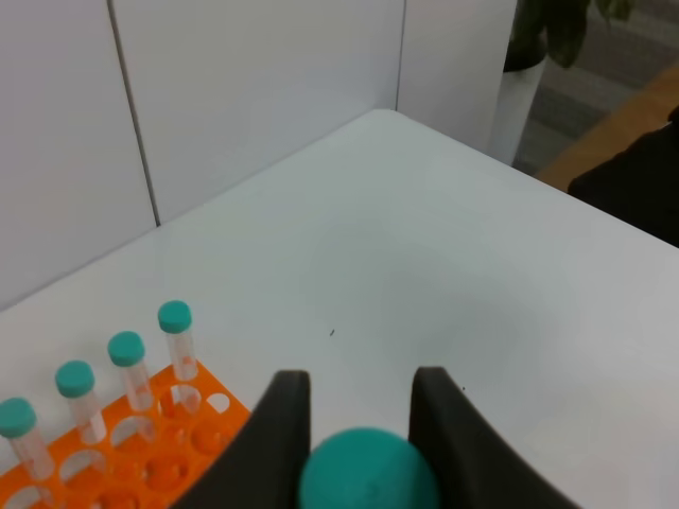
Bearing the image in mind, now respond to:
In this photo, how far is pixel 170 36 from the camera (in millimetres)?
554

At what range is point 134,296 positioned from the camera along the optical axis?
1.941 ft

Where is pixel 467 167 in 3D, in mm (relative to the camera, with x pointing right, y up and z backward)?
(154, 101, -775)

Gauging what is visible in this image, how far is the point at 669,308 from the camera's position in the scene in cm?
61.1

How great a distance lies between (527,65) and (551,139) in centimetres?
81.1

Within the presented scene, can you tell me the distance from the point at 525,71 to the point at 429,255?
78.0cm

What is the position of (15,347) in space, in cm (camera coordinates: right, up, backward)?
(-27.0, -8.0, -54.4)

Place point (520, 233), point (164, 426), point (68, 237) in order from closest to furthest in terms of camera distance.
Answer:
point (164, 426), point (68, 237), point (520, 233)

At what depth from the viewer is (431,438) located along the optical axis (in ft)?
0.344

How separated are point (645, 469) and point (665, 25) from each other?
2065mm

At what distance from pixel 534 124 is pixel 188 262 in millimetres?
1720

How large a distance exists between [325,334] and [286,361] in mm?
44

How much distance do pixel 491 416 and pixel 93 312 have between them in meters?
0.352

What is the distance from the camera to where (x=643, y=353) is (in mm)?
563

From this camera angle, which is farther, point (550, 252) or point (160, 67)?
point (550, 252)

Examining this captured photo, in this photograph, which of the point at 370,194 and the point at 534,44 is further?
the point at 534,44

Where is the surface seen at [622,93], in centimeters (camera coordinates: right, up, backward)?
(96.6, 53.7, -222.2)

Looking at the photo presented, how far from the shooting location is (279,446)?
0.091 metres

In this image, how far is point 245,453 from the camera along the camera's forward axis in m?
0.090

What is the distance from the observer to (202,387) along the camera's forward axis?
1.521ft

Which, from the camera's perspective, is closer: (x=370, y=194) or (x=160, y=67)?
(x=160, y=67)

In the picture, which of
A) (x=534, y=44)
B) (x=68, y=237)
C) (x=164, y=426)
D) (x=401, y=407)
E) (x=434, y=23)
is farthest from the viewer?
(x=534, y=44)

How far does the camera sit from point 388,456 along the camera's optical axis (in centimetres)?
10.4
